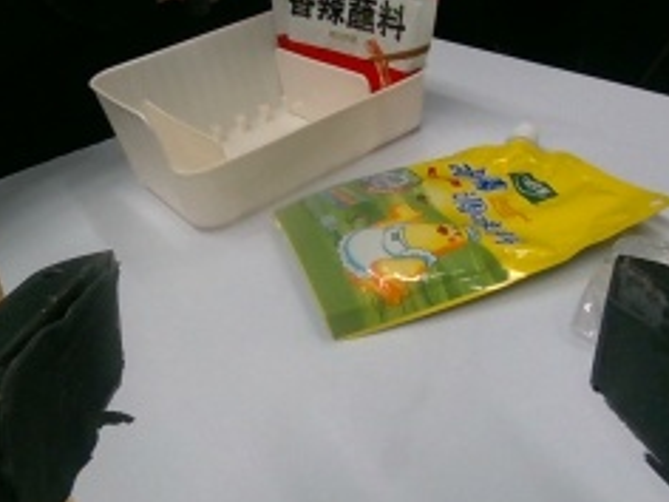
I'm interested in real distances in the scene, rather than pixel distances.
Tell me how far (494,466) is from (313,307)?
0.135 meters

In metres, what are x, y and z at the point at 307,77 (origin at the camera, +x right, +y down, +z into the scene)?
(-0.023, -0.141, 0.506)

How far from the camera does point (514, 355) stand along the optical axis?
0.299 m

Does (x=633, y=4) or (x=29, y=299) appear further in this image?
(x=633, y=4)

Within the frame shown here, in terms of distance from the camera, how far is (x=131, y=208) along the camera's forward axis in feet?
1.548

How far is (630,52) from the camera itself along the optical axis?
1.469 m

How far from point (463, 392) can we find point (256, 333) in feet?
0.379

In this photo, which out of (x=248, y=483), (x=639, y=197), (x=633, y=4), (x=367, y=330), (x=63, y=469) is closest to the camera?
(x=63, y=469)

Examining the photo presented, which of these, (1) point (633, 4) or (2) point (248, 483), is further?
(1) point (633, 4)

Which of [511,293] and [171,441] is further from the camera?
[511,293]

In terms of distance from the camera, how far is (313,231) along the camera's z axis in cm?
37.5

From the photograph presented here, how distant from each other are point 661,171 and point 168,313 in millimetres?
325

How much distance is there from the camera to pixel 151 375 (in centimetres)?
32.1

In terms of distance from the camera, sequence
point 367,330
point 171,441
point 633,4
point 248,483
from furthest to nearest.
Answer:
1. point 633,4
2. point 367,330
3. point 171,441
4. point 248,483

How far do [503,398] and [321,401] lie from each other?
82 millimetres

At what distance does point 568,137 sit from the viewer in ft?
1.523

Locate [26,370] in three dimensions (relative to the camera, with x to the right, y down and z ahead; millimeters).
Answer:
(-33, 13, 63)

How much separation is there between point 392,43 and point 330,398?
0.948 feet

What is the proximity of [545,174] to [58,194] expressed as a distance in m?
0.386

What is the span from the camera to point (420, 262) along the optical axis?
336 mm

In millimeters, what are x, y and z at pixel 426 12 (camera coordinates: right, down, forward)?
(64, -168, 442)

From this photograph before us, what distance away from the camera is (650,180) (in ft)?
1.325

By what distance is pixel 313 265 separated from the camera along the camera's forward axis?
35.1 centimetres
